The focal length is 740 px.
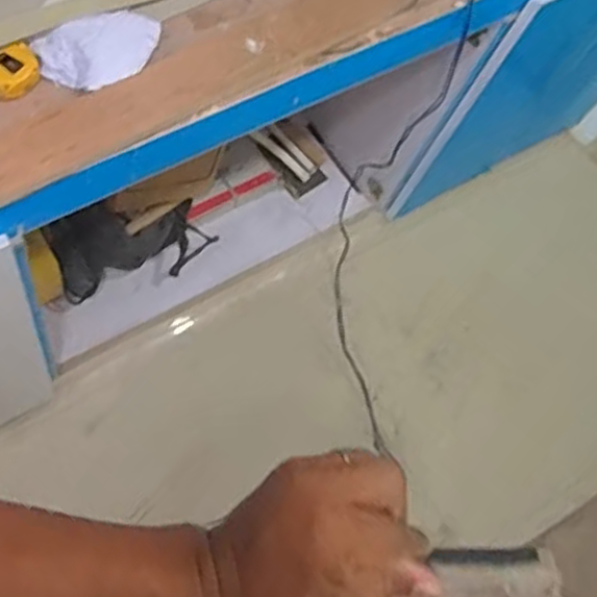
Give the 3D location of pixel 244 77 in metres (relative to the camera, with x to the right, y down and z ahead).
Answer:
(-0.066, -0.273, 0.881)

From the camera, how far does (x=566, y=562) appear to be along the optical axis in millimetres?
1490

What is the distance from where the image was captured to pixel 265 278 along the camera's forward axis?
5.471 ft

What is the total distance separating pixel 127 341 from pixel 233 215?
1.182ft

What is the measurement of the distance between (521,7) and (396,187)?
55.3cm

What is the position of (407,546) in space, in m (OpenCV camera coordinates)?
(0.054, 0.130, 0.455)

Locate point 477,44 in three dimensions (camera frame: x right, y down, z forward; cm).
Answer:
(28.8, -42.0, 122.5)

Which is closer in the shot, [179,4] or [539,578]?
[539,578]

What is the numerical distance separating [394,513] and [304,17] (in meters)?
0.688

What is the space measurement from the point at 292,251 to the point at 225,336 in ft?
0.786

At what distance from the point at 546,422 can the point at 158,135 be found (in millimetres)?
1164

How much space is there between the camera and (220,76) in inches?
33.88

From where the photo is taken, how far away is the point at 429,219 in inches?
71.75

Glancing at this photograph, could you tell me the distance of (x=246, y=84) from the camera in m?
0.885

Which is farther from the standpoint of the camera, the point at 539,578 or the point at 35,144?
the point at 35,144

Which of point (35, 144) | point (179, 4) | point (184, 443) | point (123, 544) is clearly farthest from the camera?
point (184, 443)

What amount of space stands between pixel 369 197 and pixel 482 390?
1.555ft

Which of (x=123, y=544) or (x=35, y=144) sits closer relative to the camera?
(x=123, y=544)

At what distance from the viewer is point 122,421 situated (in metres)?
1.539

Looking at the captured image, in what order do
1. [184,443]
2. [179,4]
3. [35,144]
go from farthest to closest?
[184,443], [179,4], [35,144]

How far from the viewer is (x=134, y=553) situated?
1.411ft

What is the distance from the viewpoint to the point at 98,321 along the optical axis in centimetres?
151.6

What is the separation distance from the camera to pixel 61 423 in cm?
148.6
